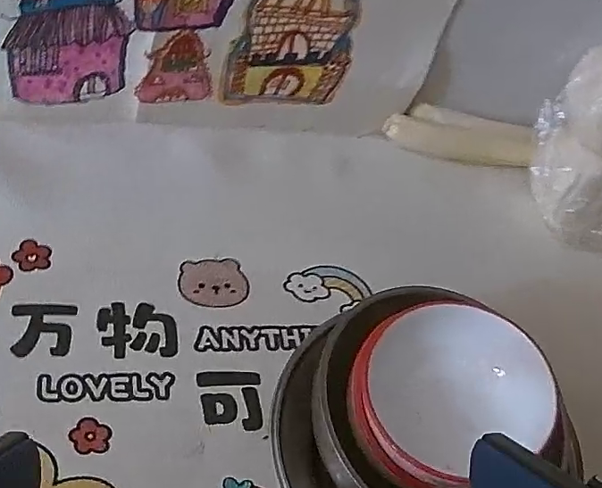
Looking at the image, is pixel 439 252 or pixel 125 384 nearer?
pixel 125 384

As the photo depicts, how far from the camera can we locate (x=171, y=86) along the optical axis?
1.398 ft

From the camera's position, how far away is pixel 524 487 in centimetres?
11.0

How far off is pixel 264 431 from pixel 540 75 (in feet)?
1.13

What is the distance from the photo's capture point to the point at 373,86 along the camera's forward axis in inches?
18.19

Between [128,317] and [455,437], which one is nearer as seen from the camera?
[455,437]

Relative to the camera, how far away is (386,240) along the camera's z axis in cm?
42.6

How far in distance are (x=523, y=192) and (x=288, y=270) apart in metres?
0.22

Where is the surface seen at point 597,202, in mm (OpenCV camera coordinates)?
(212, -32, 443)

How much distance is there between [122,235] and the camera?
374 millimetres

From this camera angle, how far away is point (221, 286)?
0.37 meters

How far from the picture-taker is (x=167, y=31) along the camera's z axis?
0.39m

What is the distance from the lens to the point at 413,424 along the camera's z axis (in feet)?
0.89

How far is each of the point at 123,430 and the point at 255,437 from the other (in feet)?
0.21

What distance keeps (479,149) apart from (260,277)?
213 millimetres

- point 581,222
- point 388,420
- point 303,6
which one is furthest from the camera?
point 581,222

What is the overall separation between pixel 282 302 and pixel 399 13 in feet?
0.68

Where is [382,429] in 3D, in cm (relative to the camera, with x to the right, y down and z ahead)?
(3.4, 7.6, 26.5)

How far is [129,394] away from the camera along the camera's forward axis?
0.31 meters

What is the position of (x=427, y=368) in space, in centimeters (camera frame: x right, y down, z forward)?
(5.7, 5.5, 29.1)

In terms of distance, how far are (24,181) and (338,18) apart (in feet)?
0.73

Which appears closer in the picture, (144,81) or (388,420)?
(388,420)

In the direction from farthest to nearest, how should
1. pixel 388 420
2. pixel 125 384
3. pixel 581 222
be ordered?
pixel 581 222, pixel 125 384, pixel 388 420
